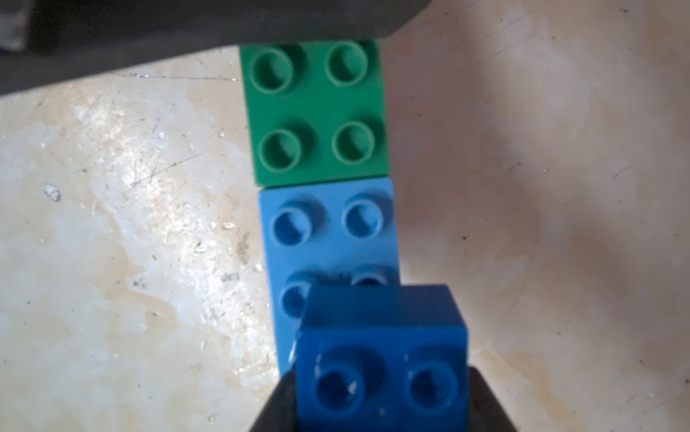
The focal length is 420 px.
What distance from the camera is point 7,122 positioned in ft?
0.60

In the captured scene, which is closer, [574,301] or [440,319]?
[440,319]

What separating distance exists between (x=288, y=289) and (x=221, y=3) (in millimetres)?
62

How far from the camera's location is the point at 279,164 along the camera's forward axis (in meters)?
0.10

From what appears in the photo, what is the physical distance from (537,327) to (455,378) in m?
0.12

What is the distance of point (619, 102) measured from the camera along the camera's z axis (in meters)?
0.17

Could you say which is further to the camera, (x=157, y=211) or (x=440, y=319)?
(x=157, y=211)

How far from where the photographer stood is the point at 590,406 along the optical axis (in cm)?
19.0

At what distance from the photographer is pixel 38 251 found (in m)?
0.19

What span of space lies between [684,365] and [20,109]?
304mm

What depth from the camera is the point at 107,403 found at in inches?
7.93

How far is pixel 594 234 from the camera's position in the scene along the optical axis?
0.18 metres

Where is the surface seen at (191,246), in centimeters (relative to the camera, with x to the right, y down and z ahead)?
(-6.5, 1.1, 18.7)

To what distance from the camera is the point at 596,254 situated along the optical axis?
17.8 centimetres

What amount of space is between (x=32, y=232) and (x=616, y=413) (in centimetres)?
26.5

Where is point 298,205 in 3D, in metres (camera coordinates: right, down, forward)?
(-0.011, -0.003, 0.102)

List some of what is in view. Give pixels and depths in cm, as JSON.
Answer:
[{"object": "dark blue brick", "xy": [383, 419], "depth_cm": 8.6}, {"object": "light blue brick", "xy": [330, 224], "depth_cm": 10.4}, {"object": "green brick", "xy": [318, 114], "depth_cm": 9.8}]

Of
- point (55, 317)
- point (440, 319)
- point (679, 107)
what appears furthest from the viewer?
point (55, 317)
